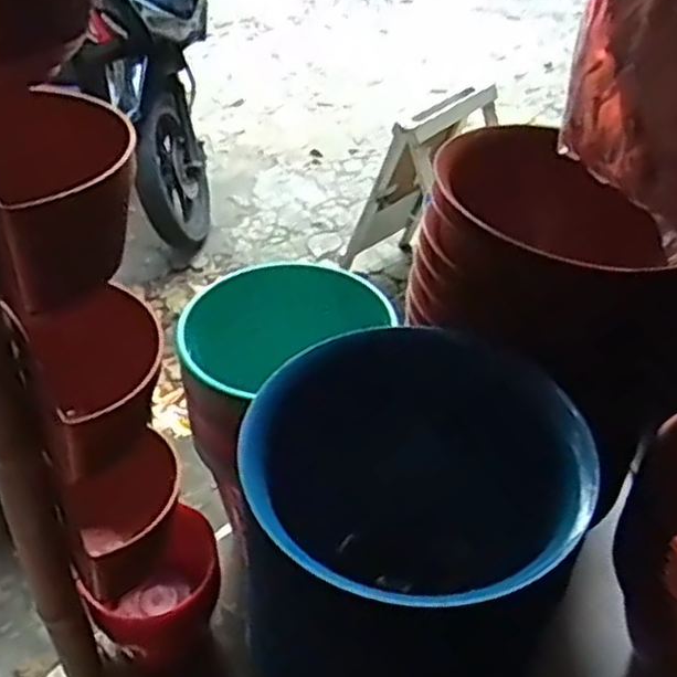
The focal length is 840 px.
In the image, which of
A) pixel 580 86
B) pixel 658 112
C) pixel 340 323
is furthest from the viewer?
pixel 340 323

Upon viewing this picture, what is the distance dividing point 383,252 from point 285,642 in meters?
1.644

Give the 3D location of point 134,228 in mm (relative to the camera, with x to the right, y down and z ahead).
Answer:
(-616, -334, 2559)

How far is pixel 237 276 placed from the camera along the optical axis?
1.021 metres

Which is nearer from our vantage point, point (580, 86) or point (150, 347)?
point (580, 86)

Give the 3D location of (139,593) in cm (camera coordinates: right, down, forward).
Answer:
(-24.9, 32.0, 105.4)

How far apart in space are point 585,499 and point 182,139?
2.026 metres

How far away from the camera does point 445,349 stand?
86.0 cm

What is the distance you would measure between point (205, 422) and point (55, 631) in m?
0.283

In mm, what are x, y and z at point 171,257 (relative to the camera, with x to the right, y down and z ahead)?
(-495, -240, 2516)

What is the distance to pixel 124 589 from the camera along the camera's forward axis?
1078mm

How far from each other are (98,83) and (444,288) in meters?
1.795

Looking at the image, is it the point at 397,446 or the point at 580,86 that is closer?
the point at 580,86

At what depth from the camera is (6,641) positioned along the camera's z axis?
5.144 ft

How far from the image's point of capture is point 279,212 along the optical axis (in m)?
2.741

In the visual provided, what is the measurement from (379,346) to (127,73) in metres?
1.715

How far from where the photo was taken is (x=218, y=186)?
9.478 ft

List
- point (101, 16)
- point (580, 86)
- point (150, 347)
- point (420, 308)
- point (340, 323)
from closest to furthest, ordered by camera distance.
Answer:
1. point (580, 86)
2. point (150, 347)
3. point (420, 308)
4. point (340, 323)
5. point (101, 16)

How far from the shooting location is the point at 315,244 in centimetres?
258.6

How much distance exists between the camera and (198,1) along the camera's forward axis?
230.7 cm

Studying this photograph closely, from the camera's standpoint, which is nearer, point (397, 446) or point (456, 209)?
point (456, 209)

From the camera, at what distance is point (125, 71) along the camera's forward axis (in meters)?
2.312

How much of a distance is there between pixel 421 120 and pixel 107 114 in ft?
4.579
